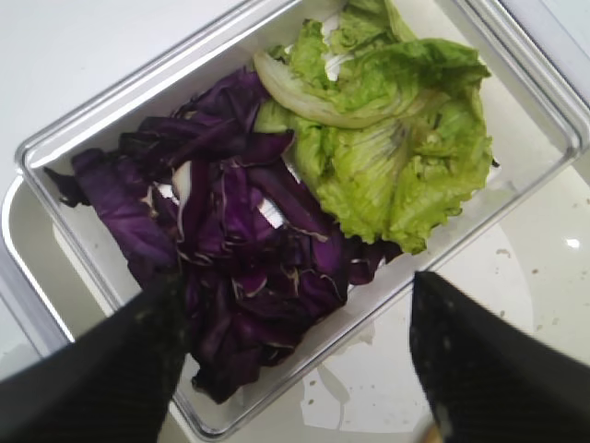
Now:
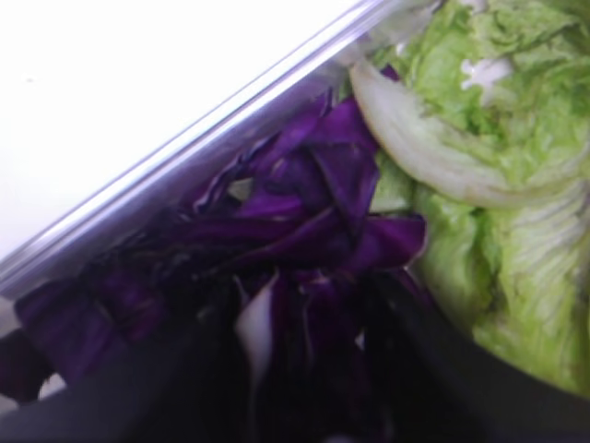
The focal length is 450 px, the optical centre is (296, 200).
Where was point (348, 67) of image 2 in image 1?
[252, 53]
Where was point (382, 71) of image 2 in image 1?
[274, 58]
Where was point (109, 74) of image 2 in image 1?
[128, 65]
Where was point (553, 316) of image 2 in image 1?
[378, 195]
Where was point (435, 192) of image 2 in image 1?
[296, 114]
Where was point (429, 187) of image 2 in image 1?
[293, 112]
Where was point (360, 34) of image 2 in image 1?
[257, 31]
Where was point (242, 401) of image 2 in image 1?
[184, 214]
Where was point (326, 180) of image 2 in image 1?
[235, 106]
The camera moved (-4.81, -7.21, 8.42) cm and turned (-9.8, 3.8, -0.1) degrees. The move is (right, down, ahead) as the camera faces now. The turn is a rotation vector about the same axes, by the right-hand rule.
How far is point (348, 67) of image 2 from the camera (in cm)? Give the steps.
Same point in image 1: (252, 53)
Lens distortion: small
Without the rotation = (252, 53) rotated by (9.8, -3.8, 0.1) degrees = (217, -40)
Parallax in x = 217 - 348 = -131 px
Pixels from centre = 217 - 296 = -79 px
Depth = (focal length * move right - pixels from centre * move ahead) / parallax = (450 * (-4.81) - (-79) * 8.42) / (-131) = (-2164.5 - (-665.18)) / (-131) = -1499.32 / (-131) = 11.4 cm
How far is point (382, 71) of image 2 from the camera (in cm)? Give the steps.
Same point in image 1: (274, 58)
Lens distortion: small
Without the rotation = (274, 58) rotated by (9.8, -3.8, 0.1) degrees = (241, -34)
Parallax in x = 241 - 382 = -141 px
Pixels from centre = 241 - 296 = -55 px
Depth = (focal length * move right - pixels from centre * move ahead) / parallax = (450 * (-4.81) - (-55) * 8.42) / (-141) = (-2164.5 - (-463.1)) / (-141) = -1701.4 / (-141) = 12.1 cm
